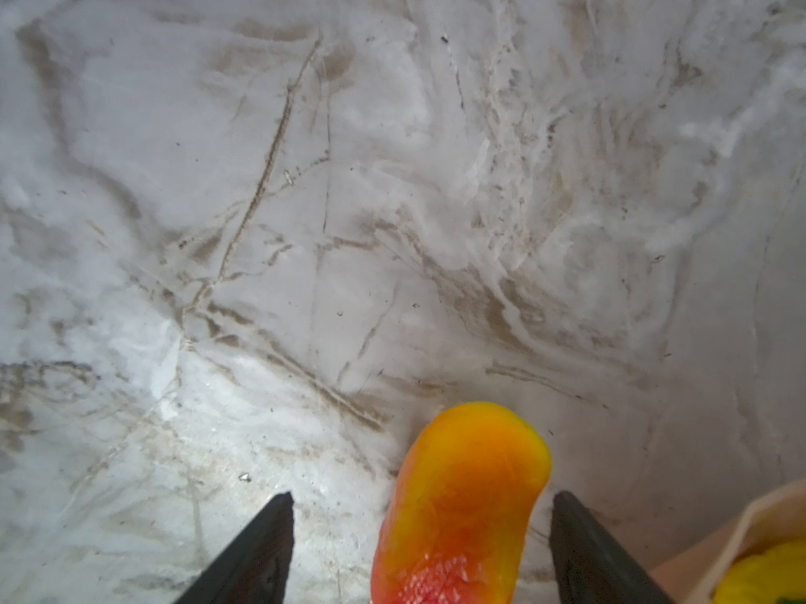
Question: If I tell a helper to swap the yellow fruit at (803, 577) with the red-orange-yellow mango at (464, 511), in which direction would they carry the yellow fruit at (803, 577) across the image, right or left?
Answer: Left

Question: Does moving the yellow fruit at (803, 577) a short way to the left in the image take it farther from the red-orange-yellow mango at (464, 511)?
Answer: No

